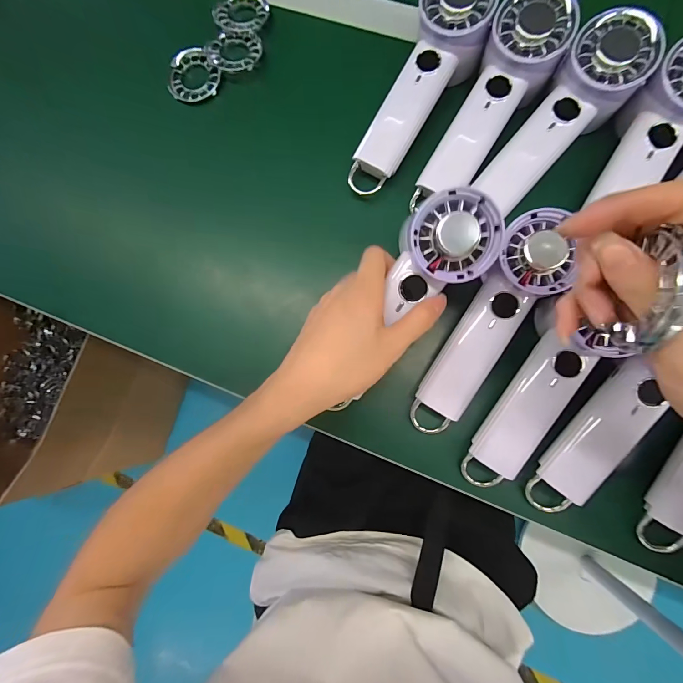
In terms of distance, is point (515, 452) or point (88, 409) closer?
point (515, 452)

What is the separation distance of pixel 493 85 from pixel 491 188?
0.264 ft

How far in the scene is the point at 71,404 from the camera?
0.65 m

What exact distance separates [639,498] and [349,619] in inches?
10.51

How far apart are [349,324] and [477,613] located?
0.35 m

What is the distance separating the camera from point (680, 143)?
0.27 m

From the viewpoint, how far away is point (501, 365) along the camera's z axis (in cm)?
30.2

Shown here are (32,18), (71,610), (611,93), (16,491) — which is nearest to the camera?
(71,610)

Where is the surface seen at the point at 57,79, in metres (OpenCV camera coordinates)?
(-0.429, -0.396, 0.513)

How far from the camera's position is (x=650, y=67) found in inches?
10.19

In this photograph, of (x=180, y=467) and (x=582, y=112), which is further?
(x=582, y=112)

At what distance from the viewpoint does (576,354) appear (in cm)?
25.7

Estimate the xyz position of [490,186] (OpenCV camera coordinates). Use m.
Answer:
(0.136, -0.142, 0.311)

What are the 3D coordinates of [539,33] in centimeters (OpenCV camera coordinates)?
(15.8, -24.5, 27.0)

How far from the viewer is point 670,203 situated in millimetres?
141

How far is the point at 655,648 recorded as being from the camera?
0.81m

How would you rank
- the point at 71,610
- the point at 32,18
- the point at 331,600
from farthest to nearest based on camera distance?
the point at 32,18
the point at 331,600
the point at 71,610

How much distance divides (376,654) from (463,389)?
0.23 m

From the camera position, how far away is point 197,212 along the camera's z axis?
72.4 cm

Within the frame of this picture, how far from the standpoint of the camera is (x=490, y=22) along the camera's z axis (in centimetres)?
27.9

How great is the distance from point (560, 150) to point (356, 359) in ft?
0.84

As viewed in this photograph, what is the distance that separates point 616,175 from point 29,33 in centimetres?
75.0

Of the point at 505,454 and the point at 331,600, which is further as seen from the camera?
the point at 331,600
